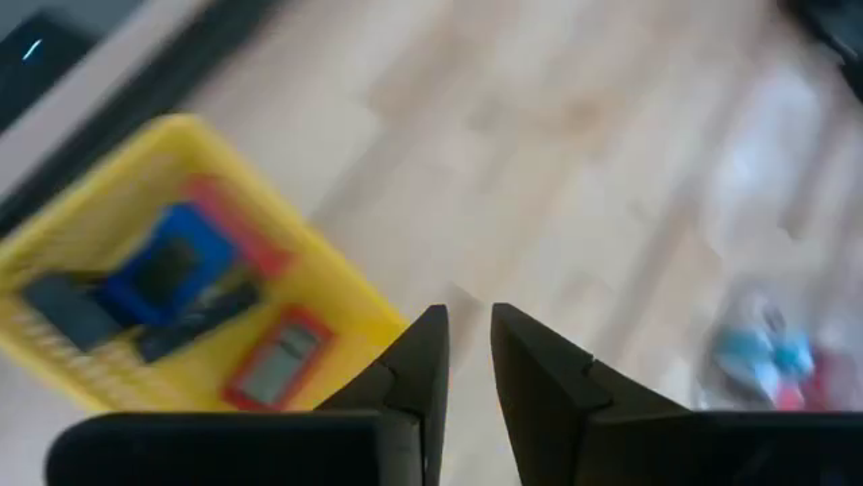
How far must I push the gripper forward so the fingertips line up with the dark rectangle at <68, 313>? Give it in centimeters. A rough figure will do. Looks like 5 centimeters.
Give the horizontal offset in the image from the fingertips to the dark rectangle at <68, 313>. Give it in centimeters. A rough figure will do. Looks like 15 centimeters left.
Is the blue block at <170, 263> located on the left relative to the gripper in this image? yep
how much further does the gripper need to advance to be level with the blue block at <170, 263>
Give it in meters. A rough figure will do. About 0.09 meters.
